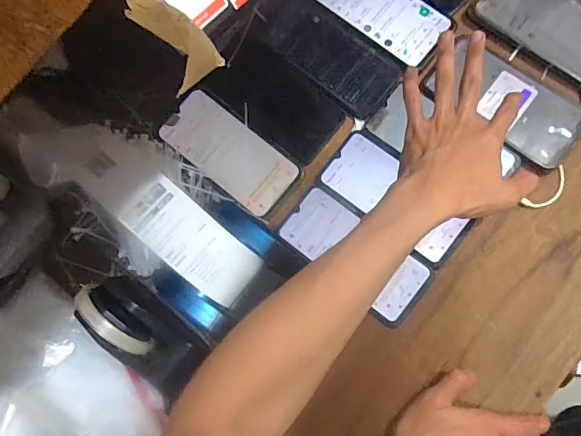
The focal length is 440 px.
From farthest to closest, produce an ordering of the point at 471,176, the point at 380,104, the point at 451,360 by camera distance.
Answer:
the point at 380,104, the point at 451,360, the point at 471,176

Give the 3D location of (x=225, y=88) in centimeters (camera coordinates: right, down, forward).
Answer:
(-7.3, -14.5, 51.0)

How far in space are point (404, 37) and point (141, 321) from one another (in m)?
0.413

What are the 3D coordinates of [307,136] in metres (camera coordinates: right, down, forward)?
(0.020, -0.090, 0.500)

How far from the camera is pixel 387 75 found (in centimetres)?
50.1

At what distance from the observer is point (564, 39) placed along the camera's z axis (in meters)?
0.490

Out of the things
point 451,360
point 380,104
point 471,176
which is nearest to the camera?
point 471,176

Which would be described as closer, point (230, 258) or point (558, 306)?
point (230, 258)

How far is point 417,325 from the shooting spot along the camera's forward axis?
1.464ft

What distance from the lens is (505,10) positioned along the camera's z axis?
0.497 m

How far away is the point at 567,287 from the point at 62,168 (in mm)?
502

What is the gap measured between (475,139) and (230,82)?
0.895 ft

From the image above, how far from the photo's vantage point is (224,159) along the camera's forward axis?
0.494m

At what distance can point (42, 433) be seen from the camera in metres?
0.409

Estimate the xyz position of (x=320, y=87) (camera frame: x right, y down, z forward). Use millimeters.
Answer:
(34, -147, 508)

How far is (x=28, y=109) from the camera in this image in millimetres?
476

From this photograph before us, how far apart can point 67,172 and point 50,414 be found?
239 mm

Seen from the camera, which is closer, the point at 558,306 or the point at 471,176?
the point at 471,176

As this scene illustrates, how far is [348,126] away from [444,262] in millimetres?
183

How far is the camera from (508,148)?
476mm

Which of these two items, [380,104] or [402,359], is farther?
[380,104]

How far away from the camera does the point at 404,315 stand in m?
0.448

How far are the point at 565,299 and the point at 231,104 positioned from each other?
414mm
